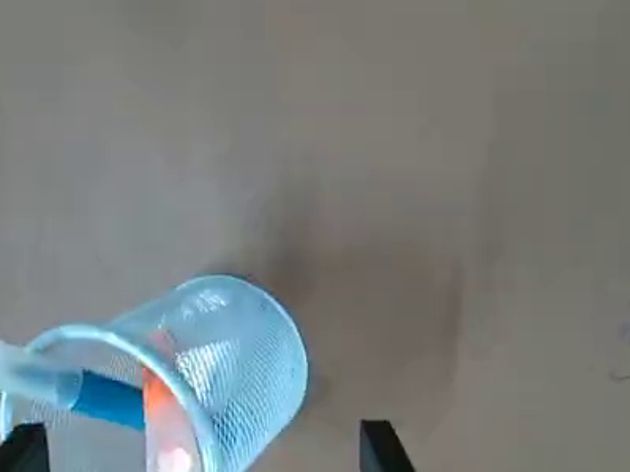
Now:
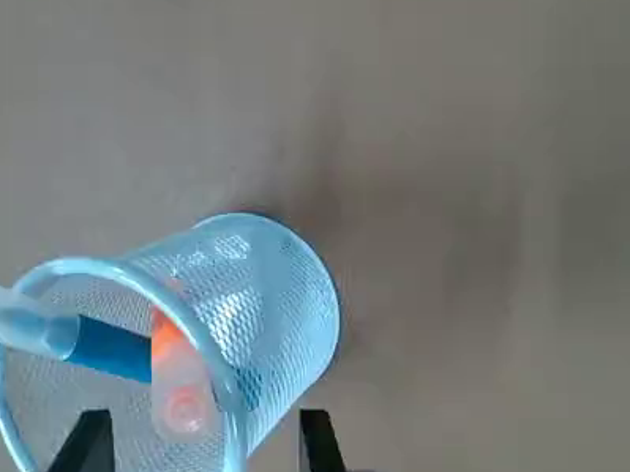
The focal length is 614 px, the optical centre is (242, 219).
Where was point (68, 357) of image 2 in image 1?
[71, 408]
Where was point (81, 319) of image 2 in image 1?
[83, 374]
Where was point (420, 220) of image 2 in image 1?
[379, 287]
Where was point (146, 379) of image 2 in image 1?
[137, 427]
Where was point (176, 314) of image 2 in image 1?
[165, 377]
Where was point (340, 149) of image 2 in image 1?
[311, 221]
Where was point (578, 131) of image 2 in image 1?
[511, 220]
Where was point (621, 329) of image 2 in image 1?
[545, 388]
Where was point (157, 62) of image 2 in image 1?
[152, 135]
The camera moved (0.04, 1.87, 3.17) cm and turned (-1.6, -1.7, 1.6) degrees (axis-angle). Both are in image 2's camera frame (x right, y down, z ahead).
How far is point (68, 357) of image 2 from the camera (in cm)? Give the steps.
Match in image 1: (71, 408)
Lens distortion: small
With the camera's turn undone = (71, 408) rotated by (1.6, 1.7, -1.6) degrees = (97, 392)
Disparity in y = 392 - 357 = 35 px
Pixels from centre = 392 - 219 = 173 px
Depth = (focal length × move down - pixels from centre × move ahead) / disparity = (614 × 1.87 - 173 × 3.17) / 35 = (1148.18 - 548.41) / 35 = 599.77 / 35 = 17.1 cm
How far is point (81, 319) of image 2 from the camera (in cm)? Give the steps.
Match in image 1: (83, 374)
Lens distortion: small
With the camera's turn undone = (83, 374) rotated by (1.6, 1.7, -1.6) degrees = (107, 359)
Disparity in y = 359 - 319 = 40 px
Pixels from centre = 359 - 219 = 140 px
Depth = (focal length × move down - pixels from centre × move ahead) / disparity = (614 × 1.87 - 140 × 3.17) / 40 = (1148.18 - 443.8) / 40 = 704.38 / 40 = 17.6 cm
